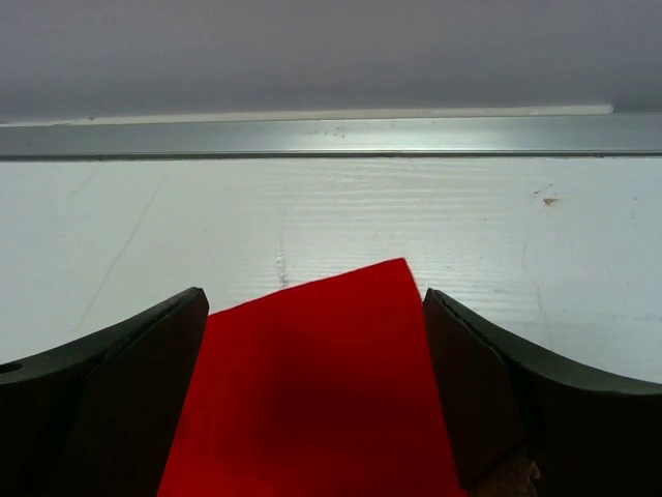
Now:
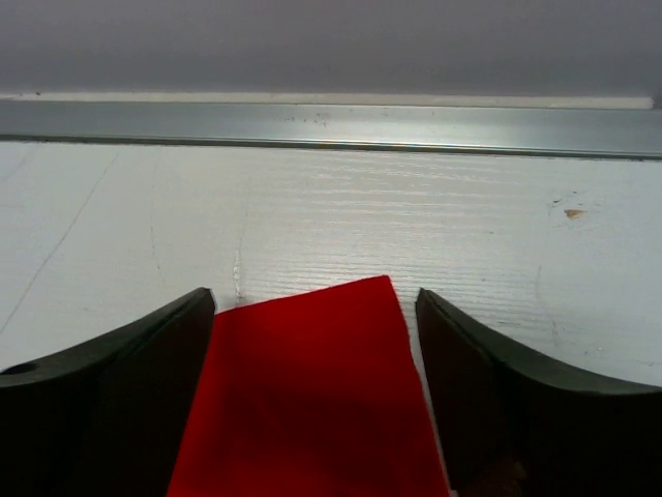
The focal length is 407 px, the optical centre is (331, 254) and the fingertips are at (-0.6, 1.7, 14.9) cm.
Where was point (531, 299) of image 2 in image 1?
[519, 272]
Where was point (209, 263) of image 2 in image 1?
[256, 255]
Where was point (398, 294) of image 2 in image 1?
[413, 273]
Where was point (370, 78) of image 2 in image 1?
[380, 96]
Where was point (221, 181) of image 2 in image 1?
[261, 187]
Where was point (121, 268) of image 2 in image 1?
[181, 263]
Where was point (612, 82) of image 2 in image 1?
[579, 93]
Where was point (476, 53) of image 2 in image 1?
[467, 74]
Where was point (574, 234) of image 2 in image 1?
[552, 218]
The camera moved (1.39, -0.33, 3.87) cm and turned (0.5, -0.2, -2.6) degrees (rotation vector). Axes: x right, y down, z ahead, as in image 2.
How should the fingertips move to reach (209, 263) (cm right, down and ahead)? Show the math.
Match in image 1: (256, 255)
Lens distortion: small
Corrected for the turn = (256, 255) rotated by (-0.5, 0.2, 2.6) degrees = (257, 255)
Disparity in x = 257 − 209 = 48 px
Pixels from centre = 257 − 331 = -74 px
Depth = (focal length × move right − pixels from centre × move ahead) ÷ disparity = (407 × 1.39 − (-74) × 3.87) ÷ 48 = (565.73 − (-286.38)) ÷ 48 = 852.11 ÷ 48 = 17.8 cm
Right of the camera = (x − centre x) × depth ÷ focal length = (209 − 331) × 17.8 ÷ 407 = -5.3 cm
Down from the camera = (y − centre y) × depth ÷ focal length = (263 − 254) × 17.8 ÷ 407 = 0.4 cm
Offset = (right, down, depth) − fingertips = (-5.3, 0.4, 17.8) − (-0.6, 1.7, 14.9) = (-4.7, -1.3, 2.9) cm
Between the fingers? no
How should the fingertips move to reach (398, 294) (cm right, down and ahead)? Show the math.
Match in image 1: (413, 273)
Lens distortion: small
Corrected for the turn = (413, 273) rotated by (-0.5, 0.2, 2.6) degrees = (413, 280)
Disparity in x = 413 − 398 = 15 px
Pixels from centre = 413 − 331 = 82 px
Depth = (focal length × move right − pixels from centre × move ahead) ÷ disparity = (407 × 1.39 − 82 × 3.87) ÷ 15 = (565.73 − 317.34) ÷ 15 = 248.39 ÷ 15 = 16.6 cm
Right of the camera = (x − centre x) × depth ÷ focal length = (398 − 331) × 16.6 ÷ 407 = 2.7 cm
Down from the camera = (y − centre y) × depth ÷ focal length = (294 − 254) × 16.6 ÷ 407 = 1.6 cm
Offset = (right, down, depth) − fingertips = (2.7, 1.6, 16.6) − (-0.6, 1.7, 14.9) = (3.3, -0.1, 1.7) cm
Between the fingers? maybe
